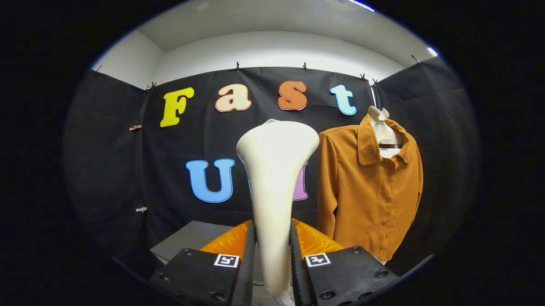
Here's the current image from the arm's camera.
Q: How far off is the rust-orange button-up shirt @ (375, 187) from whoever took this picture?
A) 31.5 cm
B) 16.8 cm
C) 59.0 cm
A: A
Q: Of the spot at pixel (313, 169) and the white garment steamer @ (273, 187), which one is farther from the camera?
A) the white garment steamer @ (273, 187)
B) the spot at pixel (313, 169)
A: B
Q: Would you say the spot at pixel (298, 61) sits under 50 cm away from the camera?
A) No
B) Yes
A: A
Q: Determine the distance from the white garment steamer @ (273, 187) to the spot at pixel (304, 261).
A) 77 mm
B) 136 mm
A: A
